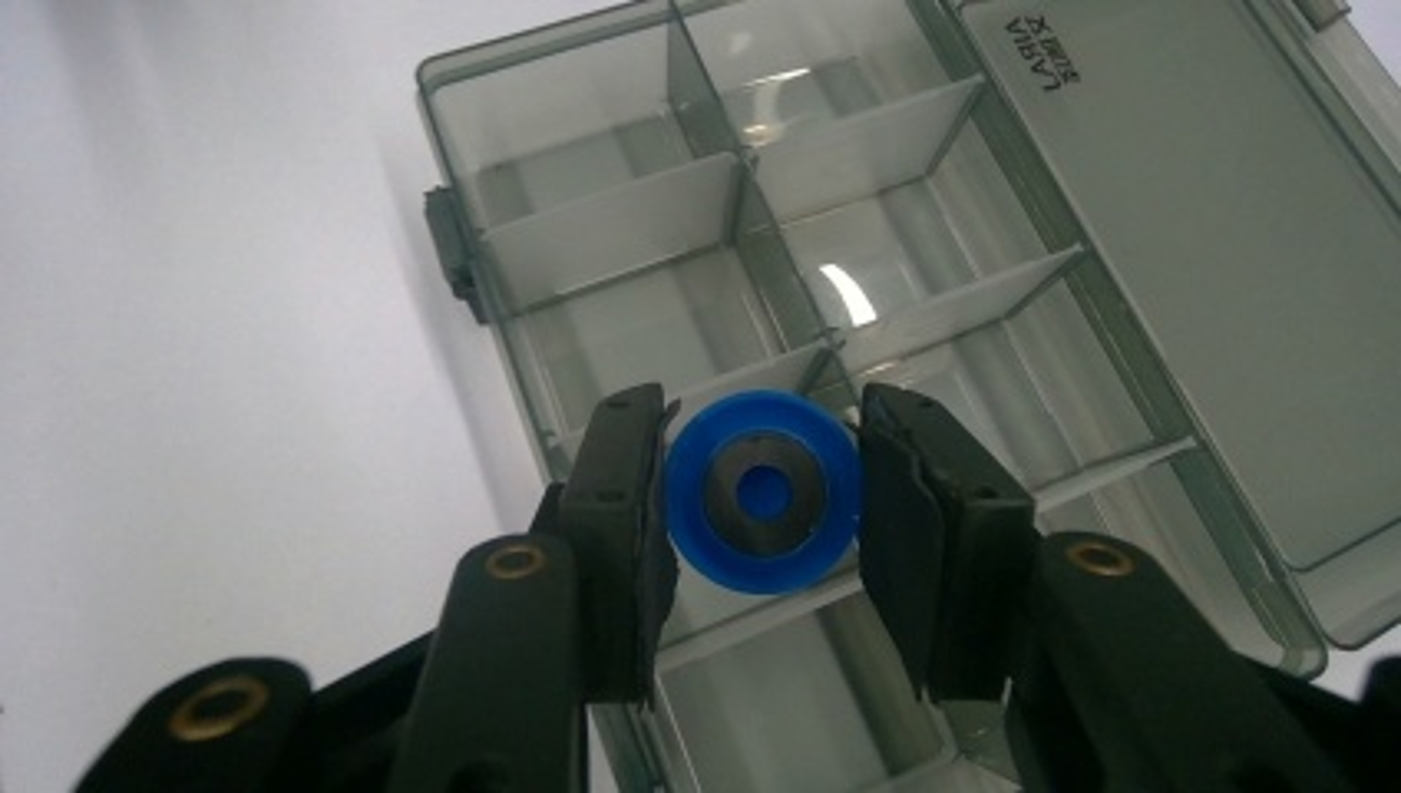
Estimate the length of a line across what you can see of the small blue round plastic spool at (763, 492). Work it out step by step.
Physical span ≈ 2.6 cm
Endpoints: (763, 391), (763, 593)
Apparent span = 593 - 391 = 202 px
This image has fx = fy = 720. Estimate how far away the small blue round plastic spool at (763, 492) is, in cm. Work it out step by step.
Distance from the camera = focal length · physical span / apparent span = 720 · 2.6 / 202 = 9.3 cm
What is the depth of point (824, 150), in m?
0.173
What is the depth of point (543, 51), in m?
0.172
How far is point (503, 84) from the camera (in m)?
0.175
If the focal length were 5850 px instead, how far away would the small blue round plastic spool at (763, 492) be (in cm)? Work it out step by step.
Distance from the camera = focal length · physical span / apparent span = 5850 · 2.6 / 202 = 75.3 cm
